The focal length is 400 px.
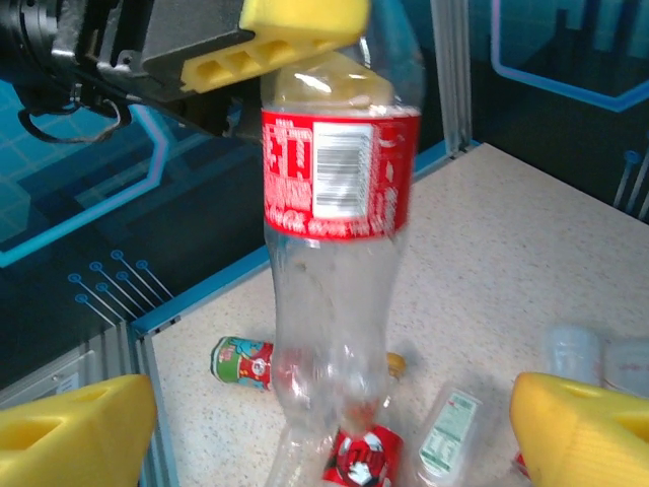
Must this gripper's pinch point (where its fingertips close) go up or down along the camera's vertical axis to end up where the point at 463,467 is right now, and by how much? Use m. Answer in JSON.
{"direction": "down", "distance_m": 0.170}

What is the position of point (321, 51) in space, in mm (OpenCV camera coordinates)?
(-1, -63, 126)

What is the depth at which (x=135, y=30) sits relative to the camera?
133 mm

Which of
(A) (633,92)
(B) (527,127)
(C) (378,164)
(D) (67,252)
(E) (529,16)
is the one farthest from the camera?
(B) (527,127)

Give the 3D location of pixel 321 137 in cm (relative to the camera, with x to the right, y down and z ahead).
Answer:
(-0.1, -3.8, 13.9)

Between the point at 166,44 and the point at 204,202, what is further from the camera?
the point at 204,202

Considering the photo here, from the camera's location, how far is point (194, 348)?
24.33 inches

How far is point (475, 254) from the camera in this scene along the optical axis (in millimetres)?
587

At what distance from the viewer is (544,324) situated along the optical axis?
1.599 feet

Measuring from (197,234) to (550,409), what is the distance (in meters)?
0.66

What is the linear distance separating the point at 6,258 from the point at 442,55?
0.76 meters

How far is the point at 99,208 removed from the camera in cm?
58.0

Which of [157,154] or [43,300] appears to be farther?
[43,300]

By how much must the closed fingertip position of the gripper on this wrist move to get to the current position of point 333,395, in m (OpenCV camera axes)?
(0.002, 0.034, 0.092)

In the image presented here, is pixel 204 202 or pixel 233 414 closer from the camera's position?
pixel 233 414

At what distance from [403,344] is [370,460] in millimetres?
174

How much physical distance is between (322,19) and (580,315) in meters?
0.50

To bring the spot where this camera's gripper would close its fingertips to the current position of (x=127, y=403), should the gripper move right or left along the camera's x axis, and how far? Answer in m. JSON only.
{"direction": "left", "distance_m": 0.043}

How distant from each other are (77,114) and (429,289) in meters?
0.52

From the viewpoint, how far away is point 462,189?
686 mm

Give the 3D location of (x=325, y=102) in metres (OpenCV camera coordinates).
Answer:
(0.000, -0.050, 0.138)

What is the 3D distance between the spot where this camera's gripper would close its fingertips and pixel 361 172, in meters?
0.08

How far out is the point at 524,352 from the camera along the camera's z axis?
0.47 m

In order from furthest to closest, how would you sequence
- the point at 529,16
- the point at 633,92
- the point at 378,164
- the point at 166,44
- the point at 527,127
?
the point at 527,127 > the point at 529,16 > the point at 633,92 > the point at 378,164 > the point at 166,44

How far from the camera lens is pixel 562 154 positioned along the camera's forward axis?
2.010 feet

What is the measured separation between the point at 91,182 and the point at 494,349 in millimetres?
583

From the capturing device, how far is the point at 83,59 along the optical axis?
0.13 metres
